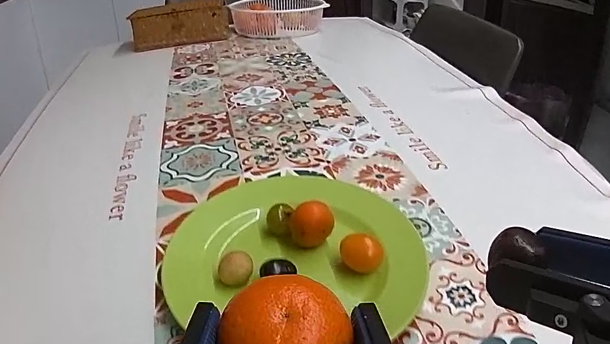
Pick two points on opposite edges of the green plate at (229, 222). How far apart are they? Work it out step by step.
Real span: about 21.9 cm
Edges: (168, 247), (427, 261)
Apparent span = sqrt((427 - 168)^2 + (261 - 247)^2) = 259 px
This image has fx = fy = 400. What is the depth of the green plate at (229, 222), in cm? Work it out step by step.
Distance = focal length * real span / apparent span = 400 * 21.9 / 259 = 33.8 cm
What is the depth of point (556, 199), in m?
0.41
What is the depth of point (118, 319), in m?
0.30
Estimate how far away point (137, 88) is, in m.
0.71
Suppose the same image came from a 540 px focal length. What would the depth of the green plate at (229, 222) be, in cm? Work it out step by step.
Distance = focal length * real span / apparent span = 540 * 21.9 / 259 = 45.7 cm
